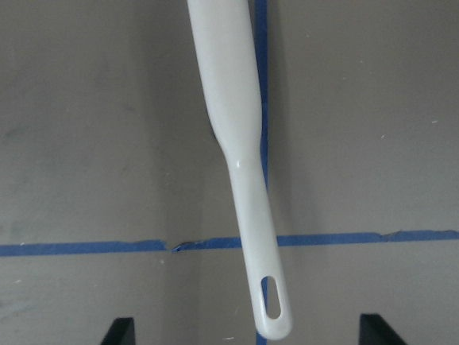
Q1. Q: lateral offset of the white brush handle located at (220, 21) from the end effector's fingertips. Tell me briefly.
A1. Should be 0.4 in to the left.

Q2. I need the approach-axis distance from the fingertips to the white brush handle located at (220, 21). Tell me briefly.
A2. 3.7 in in the pointing direction.

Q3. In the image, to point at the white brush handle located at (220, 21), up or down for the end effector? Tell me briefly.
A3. Direction: up.

